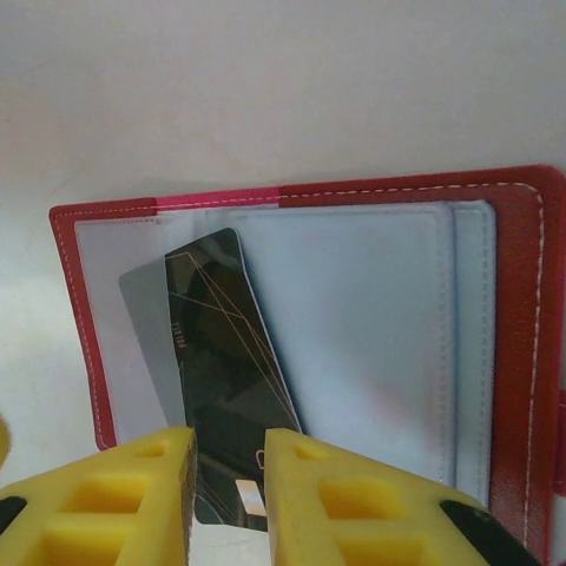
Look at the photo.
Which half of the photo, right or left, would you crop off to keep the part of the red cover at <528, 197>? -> left
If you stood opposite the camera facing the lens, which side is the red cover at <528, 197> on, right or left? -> left
